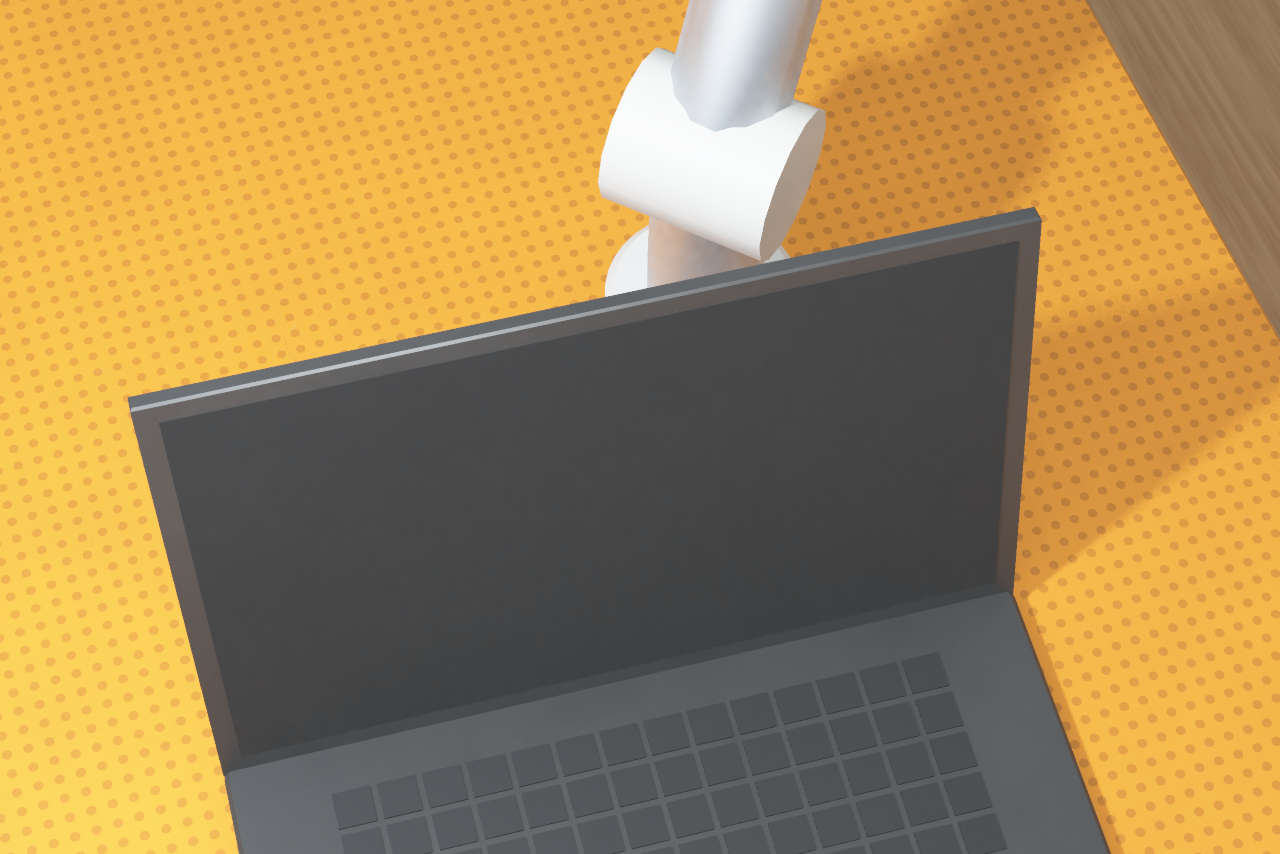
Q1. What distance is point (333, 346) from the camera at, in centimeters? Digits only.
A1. 123.0

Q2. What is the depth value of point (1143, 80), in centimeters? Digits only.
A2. 227.8

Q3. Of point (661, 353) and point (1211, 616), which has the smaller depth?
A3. point (661, 353)

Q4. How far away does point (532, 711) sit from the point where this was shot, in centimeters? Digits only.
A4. 112.4

